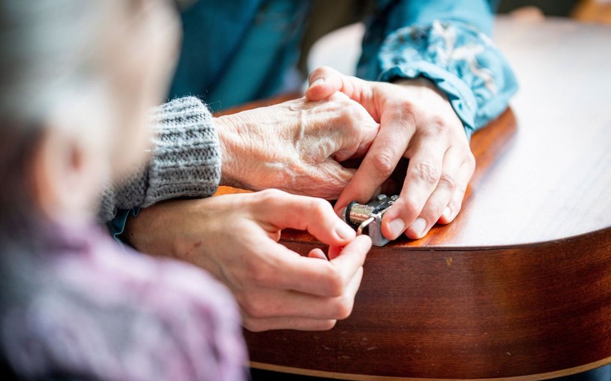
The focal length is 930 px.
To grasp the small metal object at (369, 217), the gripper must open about 0.04 meters.
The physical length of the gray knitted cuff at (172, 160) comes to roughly 0.10 meters.
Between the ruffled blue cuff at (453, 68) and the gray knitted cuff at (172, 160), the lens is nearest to the gray knitted cuff.
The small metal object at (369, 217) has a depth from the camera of 0.62 meters.
